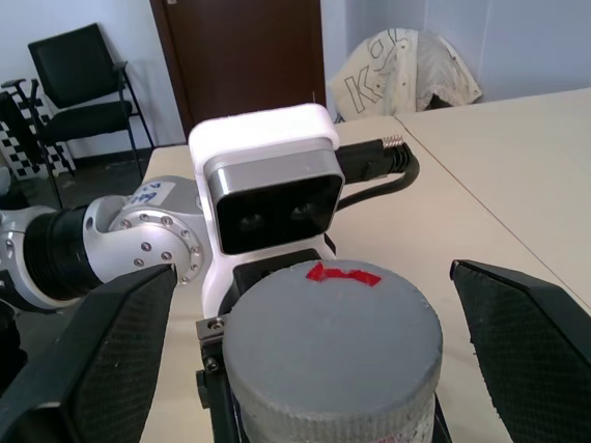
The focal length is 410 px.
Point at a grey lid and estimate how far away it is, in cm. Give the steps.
Location: (333, 359)
Opposite edges: (224, 353), (441, 353)
Size in the image = 441 − 224 = 217 px
Real size ≈ 4.3 cm
Distance = focal length × real size / size in the image = 410 × 4.3 / 217 = 8.1 cm
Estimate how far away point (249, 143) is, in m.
0.119
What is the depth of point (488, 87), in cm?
102.1
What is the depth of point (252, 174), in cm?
11.6
